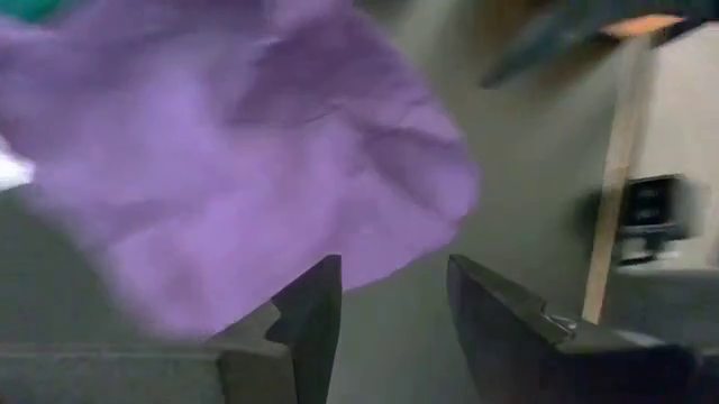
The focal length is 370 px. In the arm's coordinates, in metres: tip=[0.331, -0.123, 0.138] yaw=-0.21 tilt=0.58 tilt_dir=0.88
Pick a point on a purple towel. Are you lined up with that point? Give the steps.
Purple towel: pixel (236, 134)
Where the gripper would land: (317, 266)
Error right in the picture ≈ -0.051 m
Error up in the picture ≈ 0.059 m
Picture right, in the arm's axes = (cos(yaw), sin(yaw)) = (cos(-0.21), sin(-0.21)) = (0.978, -0.208)
Picture up, in the arm's axes = (-sin(yaw), cos(yaw)) = (0.208, 0.978)
Move = error right * picture right + error up * picture up = -0.051 * (0.978, -0.208) + 0.059 * (0.208, 0.978) = (-0.038, 0.068) m
Goal = tip + move = (0.331, -0.123) + (-0.038, 0.068) = (0.293, -0.055) m
Length of the move = sqrt((-0.038)^2 + 0.068^2) = 0.078 m
Lined up (within 0.02 m)? 0.078 >= 0.02, so no
